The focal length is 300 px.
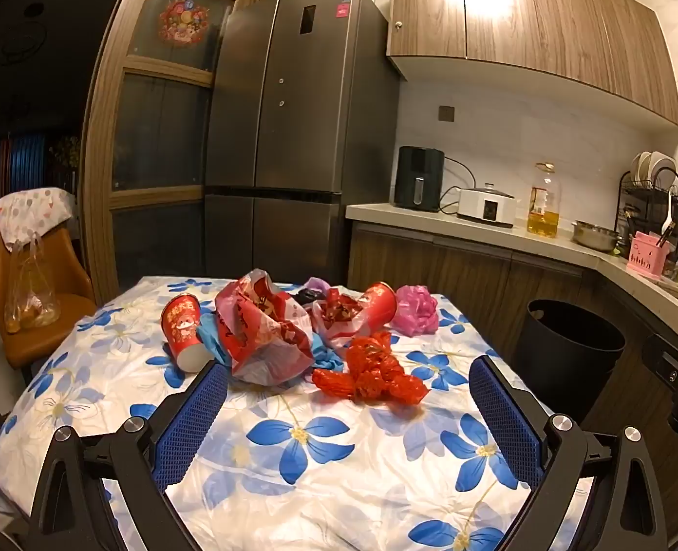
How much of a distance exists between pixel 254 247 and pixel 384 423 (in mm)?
1043

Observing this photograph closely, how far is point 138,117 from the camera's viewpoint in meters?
0.914

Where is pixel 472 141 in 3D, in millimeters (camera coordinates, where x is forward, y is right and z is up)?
(1328, 694, 709)

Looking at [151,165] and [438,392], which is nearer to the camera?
[438,392]

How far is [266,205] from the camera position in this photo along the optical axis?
1.136 meters

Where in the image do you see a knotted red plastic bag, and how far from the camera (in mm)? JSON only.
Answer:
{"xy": [371, 372], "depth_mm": 317}

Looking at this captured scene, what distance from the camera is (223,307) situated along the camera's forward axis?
334 mm

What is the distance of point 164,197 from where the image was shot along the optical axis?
115.3 cm

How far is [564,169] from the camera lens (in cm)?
113.6

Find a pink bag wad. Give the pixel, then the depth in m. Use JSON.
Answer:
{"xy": [416, 309], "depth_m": 0.492}

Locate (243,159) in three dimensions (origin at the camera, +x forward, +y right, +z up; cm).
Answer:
(113.5, -40.4, 48.8)

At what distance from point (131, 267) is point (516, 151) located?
1925 millimetres

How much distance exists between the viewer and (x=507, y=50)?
2.735ft

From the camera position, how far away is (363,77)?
3.226 ft

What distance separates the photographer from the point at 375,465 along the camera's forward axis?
244mm

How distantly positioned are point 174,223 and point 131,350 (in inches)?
43.37

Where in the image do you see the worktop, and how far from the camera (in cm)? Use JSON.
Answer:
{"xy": [304, 457], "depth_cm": 24.2}

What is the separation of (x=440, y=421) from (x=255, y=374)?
0.220 meters

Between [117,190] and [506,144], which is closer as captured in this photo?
[117,190]
